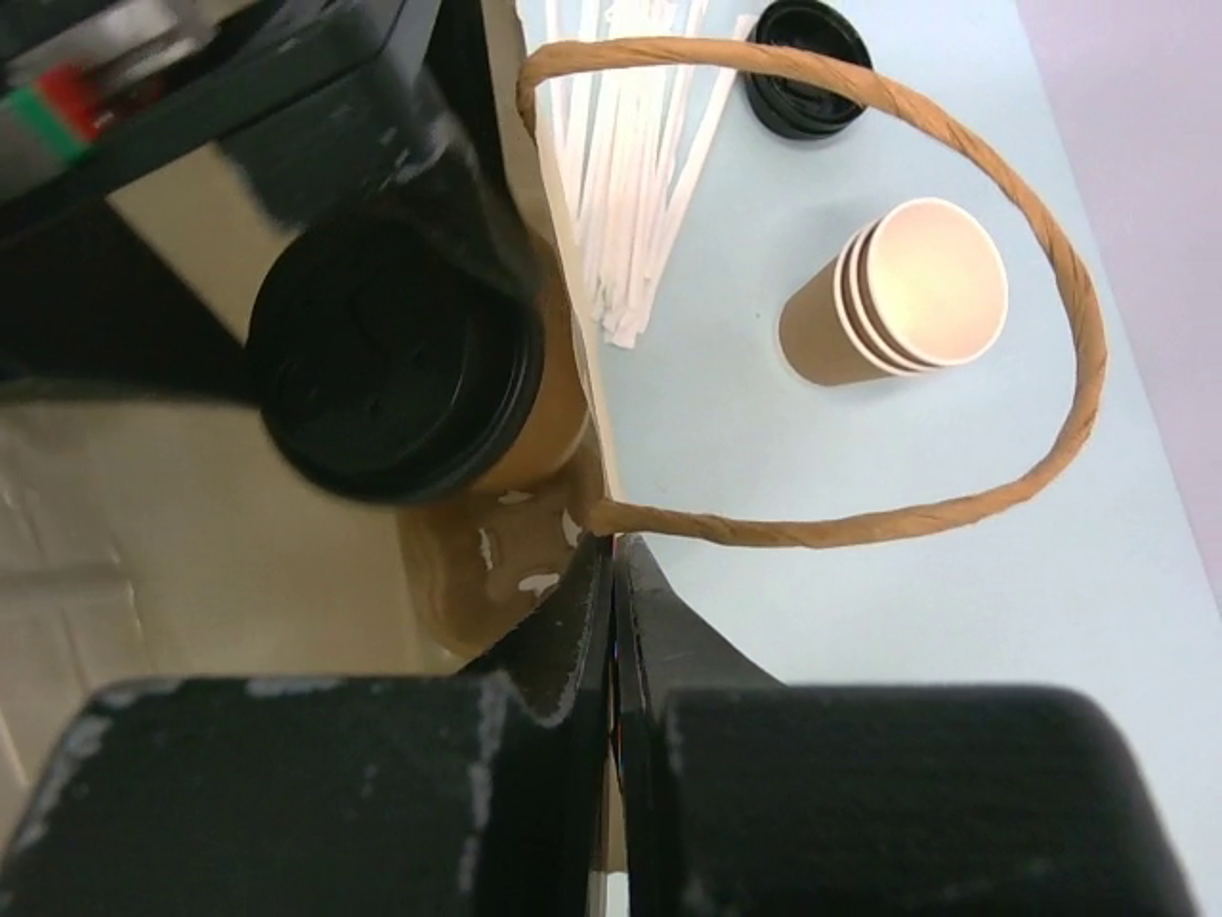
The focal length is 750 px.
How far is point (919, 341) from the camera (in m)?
0.38
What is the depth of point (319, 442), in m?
0.20
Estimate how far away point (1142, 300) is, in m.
0.56
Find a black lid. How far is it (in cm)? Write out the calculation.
Position in the image: (396, 371)
Endpoints: (261, 291), (506, 447)
Apparent size = sqrt((506 - 261)^2 + (447 - 291)^2) = 290 px
Real size ≈ 8.3 cm
Distance from the camera = focal length * real size / apparent size = 750 * 8.3 / 290 = 21.5 cm
